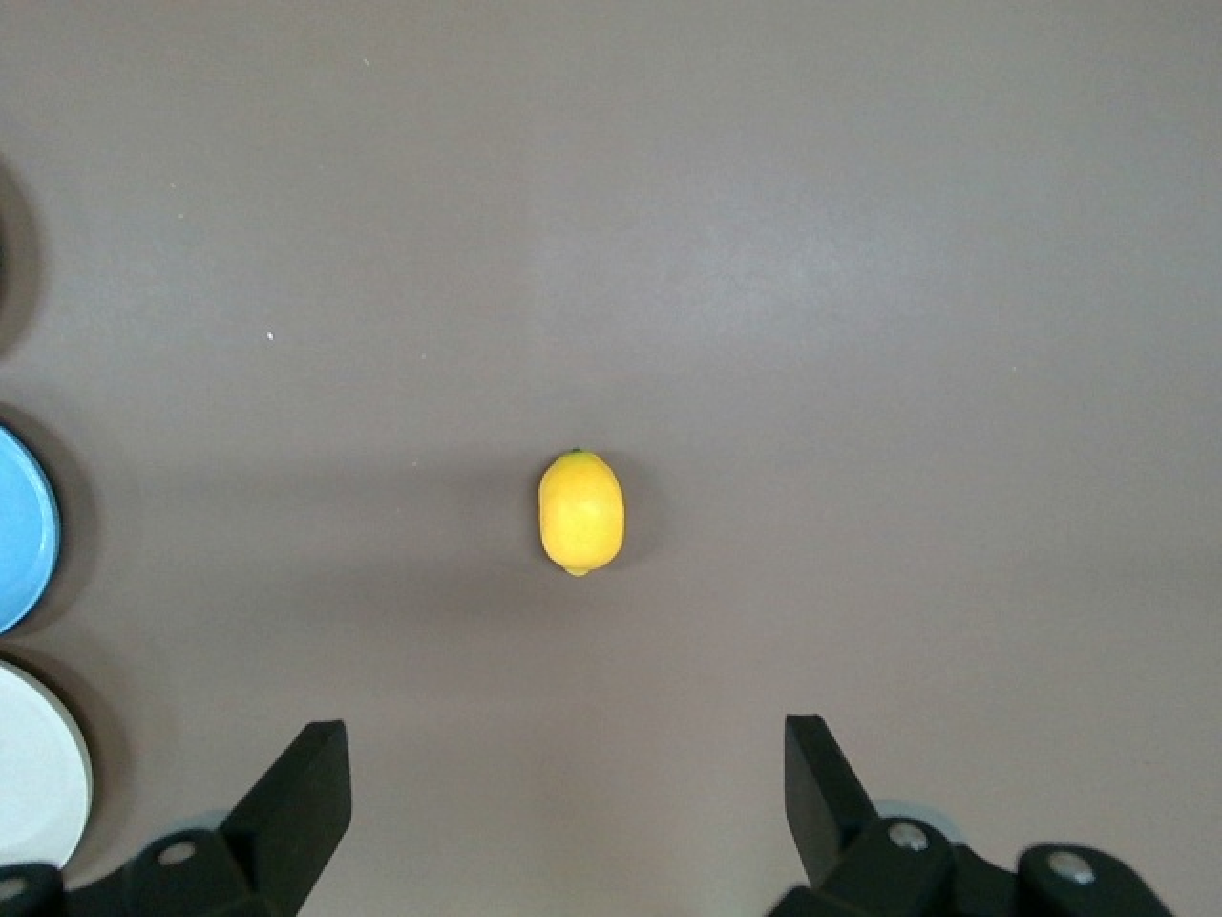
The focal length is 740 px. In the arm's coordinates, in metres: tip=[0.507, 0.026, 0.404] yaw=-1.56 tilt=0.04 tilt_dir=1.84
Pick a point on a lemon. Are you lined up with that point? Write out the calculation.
Lemon: at (579, 488)
Spot straight below the gripper: (616, 479)
Error right in the picture ≈ -0.026 m
Error up in the picture ≈ -0.003 m
Picture right, in the arm's axes = (cos(yaw), sin(yaw)) = (cos(-1.56), sin(-1.56)) = (0.011, -1.000)
Picture up, in the arm's axes = (-sin(yaw), cos(yaw)) = (1.000, 0.011)
Move = error right × picture right + error up × picture up = -0.026 × (0.011, -1.000) + (-0.003) × (1.000, 0.011) = (-0.003, 0.026) m
Target = tip + move = (0.507, 0.026) + (-0.003, 0.026) = (0.504, 0.052) m
Length of the move = √((-0.003)² + 0.026²) = 0.026 m
Lined up (within 0.02 m)? 0.026 ≥ 0.02, so no
